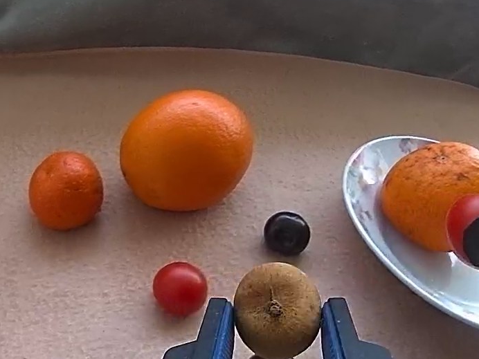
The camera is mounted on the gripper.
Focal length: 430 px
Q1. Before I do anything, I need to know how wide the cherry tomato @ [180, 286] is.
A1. 24 mm wide.

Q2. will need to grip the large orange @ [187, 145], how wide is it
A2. Roughly 69 mm.

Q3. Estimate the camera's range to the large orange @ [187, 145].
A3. The camera is 202 mm from the large orange @ [187, 145].

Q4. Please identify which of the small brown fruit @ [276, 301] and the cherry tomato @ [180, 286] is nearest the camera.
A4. The small brown fruit is closer.

